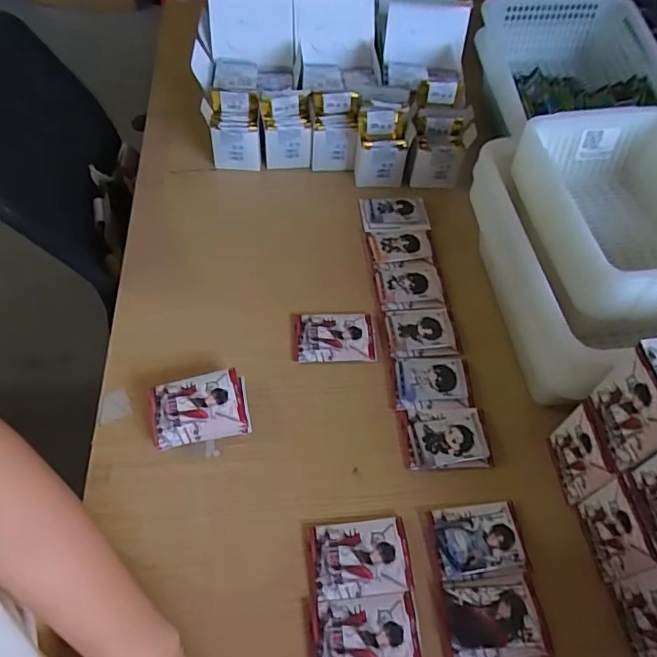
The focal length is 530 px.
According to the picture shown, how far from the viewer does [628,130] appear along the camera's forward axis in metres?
0.667

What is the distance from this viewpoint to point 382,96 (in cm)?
87.9

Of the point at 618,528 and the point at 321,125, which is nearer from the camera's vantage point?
the point at 618,528

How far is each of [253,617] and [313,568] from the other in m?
0.073

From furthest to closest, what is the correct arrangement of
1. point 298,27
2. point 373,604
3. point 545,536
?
1. point 298,27
2. point 545,536
3. point 373,604

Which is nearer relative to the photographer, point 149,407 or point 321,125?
point 149,407

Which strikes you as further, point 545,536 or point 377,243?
point 377,243

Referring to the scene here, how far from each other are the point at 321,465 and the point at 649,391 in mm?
340

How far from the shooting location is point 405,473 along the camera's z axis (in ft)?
1.980

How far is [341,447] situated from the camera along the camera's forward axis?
24.39 inches

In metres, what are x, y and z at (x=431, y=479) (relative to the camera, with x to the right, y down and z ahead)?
(0.117, 0.173, 0.600)

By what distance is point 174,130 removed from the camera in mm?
953

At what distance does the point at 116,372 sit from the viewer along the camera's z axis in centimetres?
65.9

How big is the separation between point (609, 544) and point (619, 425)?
134mm

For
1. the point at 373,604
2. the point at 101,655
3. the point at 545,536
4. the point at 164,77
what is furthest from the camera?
the point at 164,77

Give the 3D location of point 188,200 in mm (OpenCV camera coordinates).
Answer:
(-238, -216, 905)

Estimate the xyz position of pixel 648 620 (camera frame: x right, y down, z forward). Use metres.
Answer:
(0.296, 0.270, 0.483)

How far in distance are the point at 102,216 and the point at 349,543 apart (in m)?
0.744

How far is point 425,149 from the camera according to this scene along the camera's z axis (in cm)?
85.0

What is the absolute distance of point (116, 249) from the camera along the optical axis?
0.931 metres

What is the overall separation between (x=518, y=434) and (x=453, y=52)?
66.5cm

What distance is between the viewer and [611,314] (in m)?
0.555

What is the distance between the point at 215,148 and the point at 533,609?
2.596 ft
